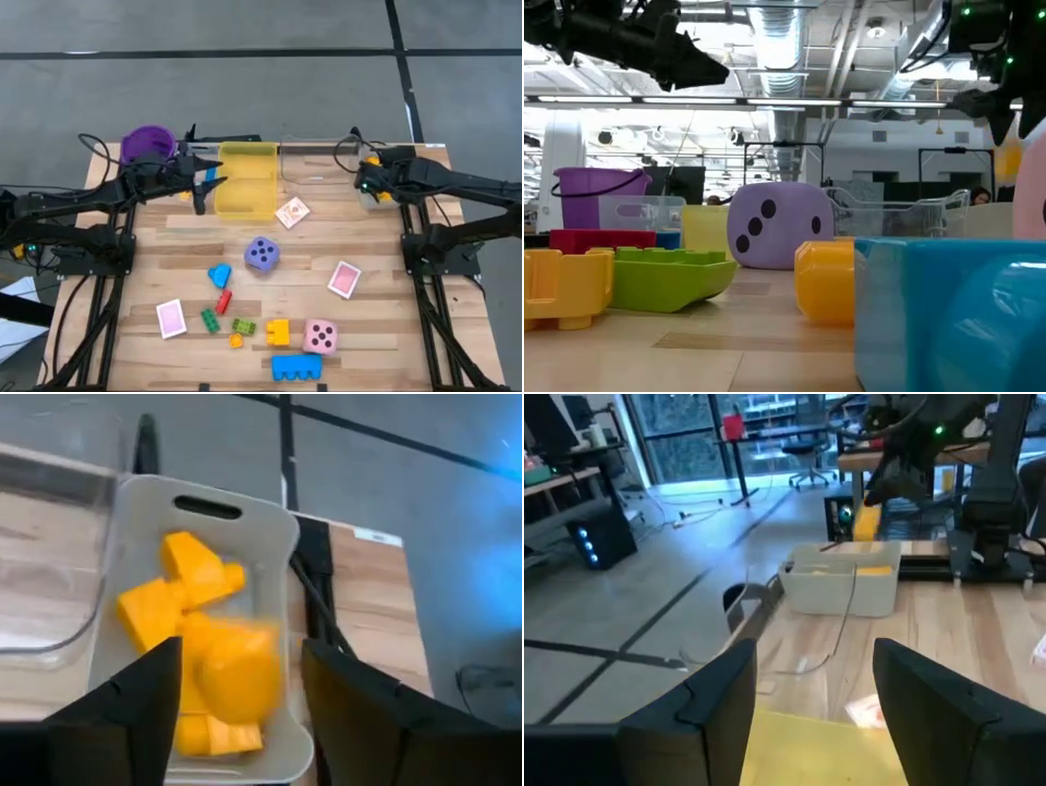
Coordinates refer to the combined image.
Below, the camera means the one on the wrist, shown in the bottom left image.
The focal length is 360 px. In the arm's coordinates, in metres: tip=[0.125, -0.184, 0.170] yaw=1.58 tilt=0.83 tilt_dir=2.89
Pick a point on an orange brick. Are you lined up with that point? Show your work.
Orange brick: at (237, 674)
Spot straight below the gripper: (159, 713)
Gap right in the picture ~ 0.042 m
Gap up in the picture ~ 0.020 m
Picture right, in the arm's axes = (cos(yaw), sin(yaw)) = (cos(1.58), sin(1.58)) = (-0.009, 1.000)
Picture up, in the arm's axes = (-sin(yaw), cos(yaw)) = (-1.000, -0.009)
Move = gap right * picture right + gap up * picture up = 0.042 * (-0.009, 1.000) + 0.020 * (-1.000, -0.009) = (-0.020, 0.042) m
New position = tip + move = (0.125, -0.184) + (-0.020, 0.042) = (0.105, -0.142) m
Distance to move = sqrt((-0.020)**2 + 0.042**2) = 0.047 m
Lined up (within 0.02 m)? 0.047 >= 0.02, so no
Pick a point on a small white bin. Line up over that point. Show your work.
Small white bin: at (211, 492)
Spot straight below the gripper: (159, 713)
Gap right in the picture ~ 0.019 m
Gap up in the picture ~ 0.155 m
Picture right, in the arm's axes = (cos(yaw), sin(yaw)) = (cos(1.58), sin(1.58)) = (-0.009, 1.000)
Picture up, in the arm's axes = (-sin(yaw), cos(yaw)) = (-1.000, -0.009)
Move = gap right * picture right + gap up * picture up = 0.019 * (-0.009, 1.000) + 0.155 * (-1.000, -0.009) = (-0.155, 0.018) m
New position = tip + move = (0.125, -0.184) + (-0.155, 0.018) = (-0.030, -0.166) m
Distance to move = sqrt((-0.155)**2 + 0.018**2) = 0.156 m
Lined up before the move (within 0.02 m)? 0.156 >= 0.02, so no
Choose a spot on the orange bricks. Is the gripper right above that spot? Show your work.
Orange bricks: at (177, 585)
Spot straight below the gripper: (159, 713)
Gap right in the picture ~ 0.004 m
Gap up in the picture ~ 0.092 m
Picture right, in the arm's axes = (cos(yaw), sin(yaw)) = (cos(1.58), sin(1.58)) = (-0.009, 1.000)
Picture up, in the arm's axes = (-sin(yaw), cos(yaw)) = (-1.000, -0.009)
Move = gap right * picture right + gap up * picture up = 0.004 * (-0.009, 1.000) + 0.092 * (-1.000, -0.009) = (-0.092, 0.003) m
New position = tip + move = (0.125, -0.184) + (-0.092, 0.003) = (0.033, -0.181) m
Distance to move = sqrt((-0.092)**2 + 0.003**2) = 0.092 m
Lined up (within 0.02 m)? 0.092 >= 0.02, so no
